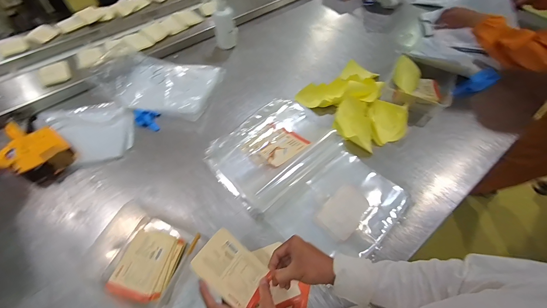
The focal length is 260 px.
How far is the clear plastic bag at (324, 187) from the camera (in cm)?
65.7
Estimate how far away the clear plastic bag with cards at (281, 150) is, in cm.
74.8
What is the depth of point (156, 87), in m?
0.823
